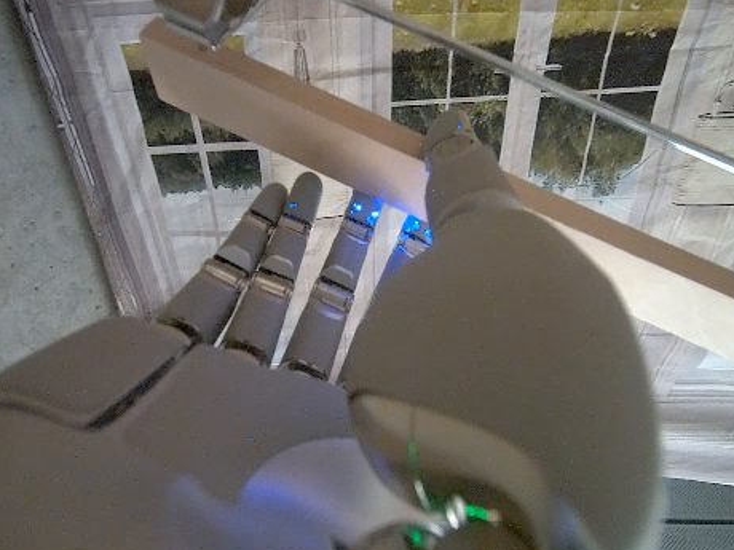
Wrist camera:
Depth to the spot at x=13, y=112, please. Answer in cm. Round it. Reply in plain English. From the viewpoint of this photo, the spot at x=13, y=112 is 46 centimetres away.
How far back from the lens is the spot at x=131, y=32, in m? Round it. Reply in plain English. The z-distance from the camera to the spot at x=131, y=32 is 0.44 metres.
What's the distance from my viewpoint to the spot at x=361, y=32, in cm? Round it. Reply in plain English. Measured from the camera, the spot at x=361, y=32 is 46 centimetres away.
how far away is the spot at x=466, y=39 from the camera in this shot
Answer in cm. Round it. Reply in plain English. From where the picture was taken, the spot at x=466, y=39 is about 46 centimetres away.
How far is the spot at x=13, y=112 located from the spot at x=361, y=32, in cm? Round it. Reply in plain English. The 3D distance between the spot at x=13, y=112 and the spot at x=361, y=32 comes to 49 centimetres.
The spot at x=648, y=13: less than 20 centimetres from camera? No.
